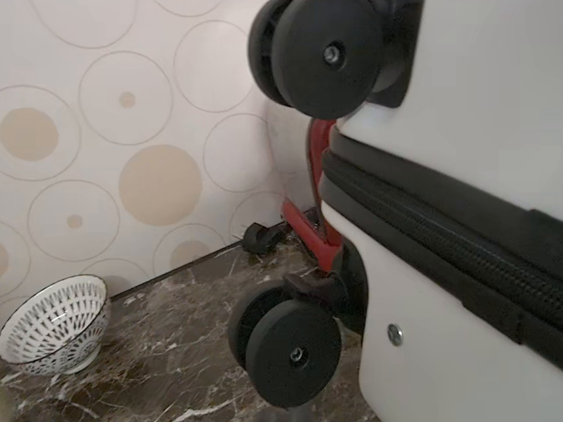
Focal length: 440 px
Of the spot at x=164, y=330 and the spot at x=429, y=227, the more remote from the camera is the spot at x=164, y=330.
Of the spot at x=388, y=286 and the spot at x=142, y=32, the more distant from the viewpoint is the spot at x=142, y=32.
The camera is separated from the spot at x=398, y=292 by 19.3 cm.
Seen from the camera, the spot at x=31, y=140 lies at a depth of 49.7 cm.
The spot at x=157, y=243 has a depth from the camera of 60.4 cm.
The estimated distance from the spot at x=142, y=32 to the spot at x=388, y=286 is 41.6 cm.
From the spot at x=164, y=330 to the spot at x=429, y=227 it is 40.0 cm.
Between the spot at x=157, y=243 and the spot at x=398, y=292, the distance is 46.5 cm.
